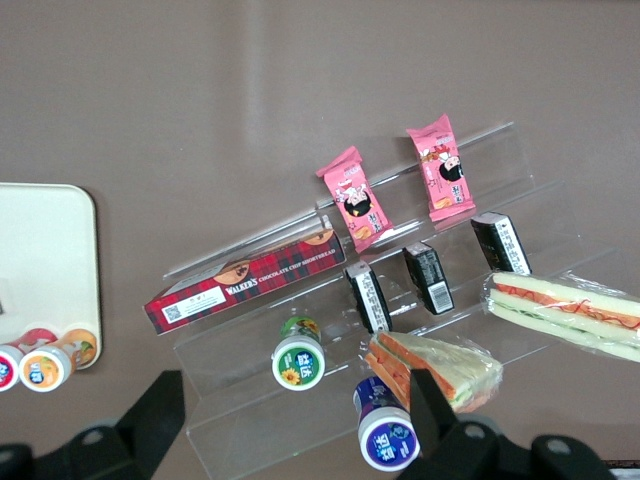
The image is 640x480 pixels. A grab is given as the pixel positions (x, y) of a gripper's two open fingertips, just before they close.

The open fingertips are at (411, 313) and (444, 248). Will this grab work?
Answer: Yes

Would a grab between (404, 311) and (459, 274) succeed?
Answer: Yes

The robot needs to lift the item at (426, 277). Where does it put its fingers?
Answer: [[404, 284], [446, 268]]

